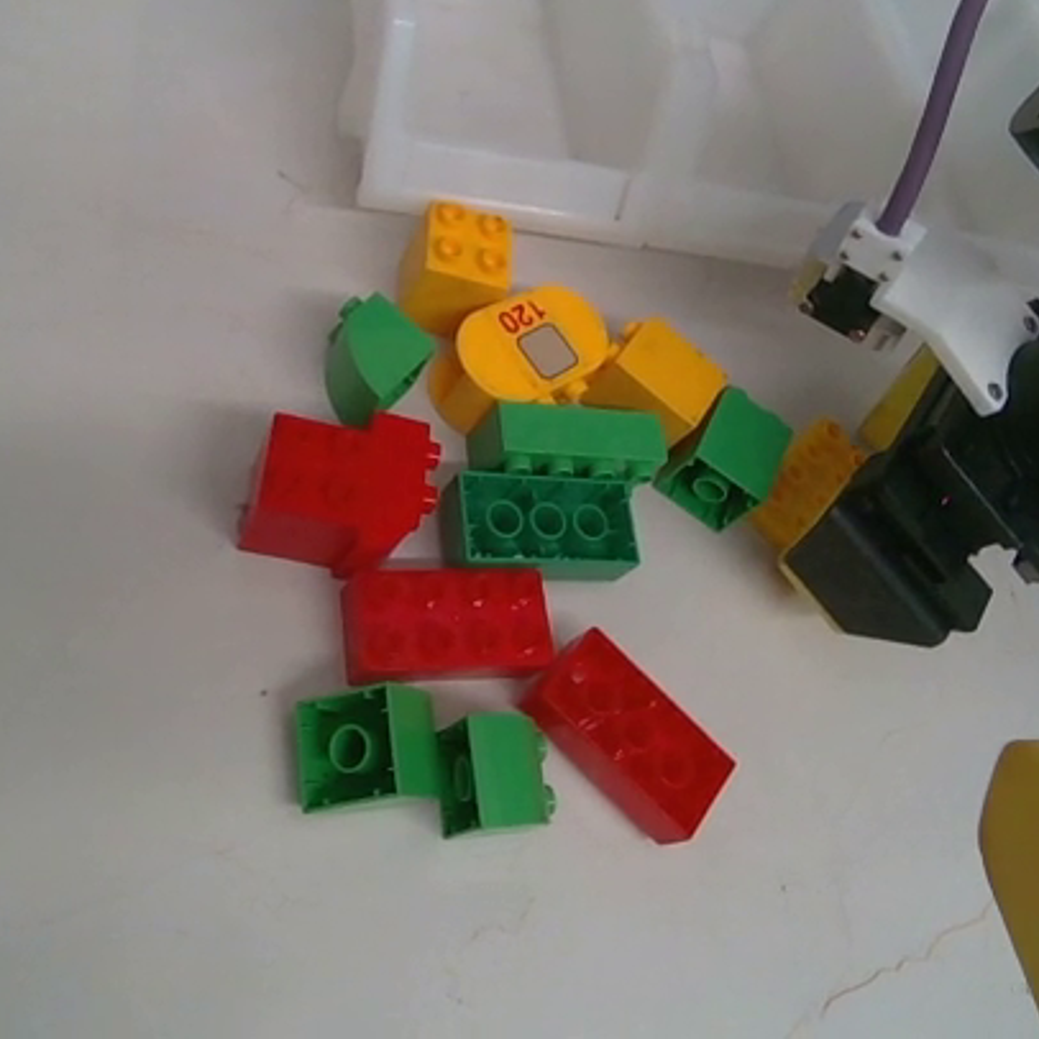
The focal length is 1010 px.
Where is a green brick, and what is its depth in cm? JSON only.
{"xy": [720, 474], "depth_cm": 37.2}
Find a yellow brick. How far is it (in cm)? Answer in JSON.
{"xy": [456, 259], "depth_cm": 35.5}
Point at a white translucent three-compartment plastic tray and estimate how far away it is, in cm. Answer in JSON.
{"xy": [623, 47], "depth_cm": 41.7}
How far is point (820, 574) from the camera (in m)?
0.346
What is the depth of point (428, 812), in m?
0.304
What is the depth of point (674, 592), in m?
0.369
